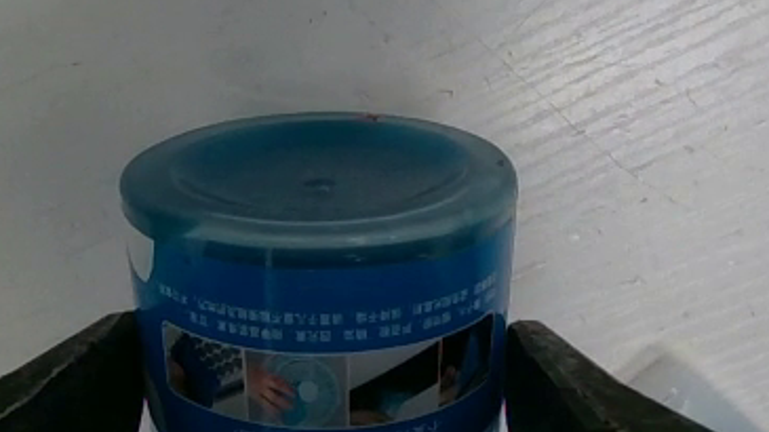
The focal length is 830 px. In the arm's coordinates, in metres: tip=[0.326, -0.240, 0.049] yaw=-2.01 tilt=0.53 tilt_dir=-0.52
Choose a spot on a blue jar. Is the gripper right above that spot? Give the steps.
Blue jar: at (319, 256)
Going straight down, the gripper lands at: (323, 337)
Gap right in the image: about 0.000 m
Gap up in the image: about 0.028 m
Image right, in the arm's axes = (cos(yaw), sin(yaw)) = (cos(-2.01), sin(-2.01)) = (-0.425, -0.905)
Image up, in the arm's axes = (-sin(yaw), cos(yaw)) = (0.905, -0.425)
Move = gap right * image right + gap up * image up = 0.000 * (-0.425, -0.905) + 0.028 * (0.905, -0.425) = (0.025, -0.012) m
New position = tip + move = (0.326, -0.240) + (0.025, -0.012) = (0.351, -0.252) m
Length of the move = sqrt(0.025^2 + (-0.012)^2) = 0.028 m
Lined up (within 0.02 m)? 0.028 >= 0.02, so no
